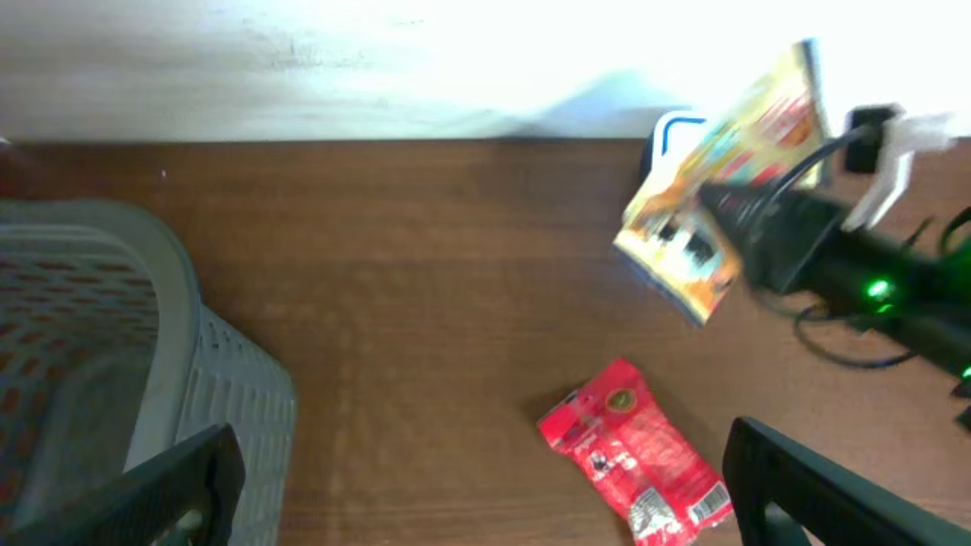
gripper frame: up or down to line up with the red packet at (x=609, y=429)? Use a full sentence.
In the tool frame, the vertical direction toward the red packet at (x=609, y=429) is down.

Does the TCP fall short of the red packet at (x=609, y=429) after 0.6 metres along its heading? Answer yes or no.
no

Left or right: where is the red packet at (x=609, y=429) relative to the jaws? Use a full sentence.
To line up with the red packet at (x=609, y=429), the gripper must shift right.

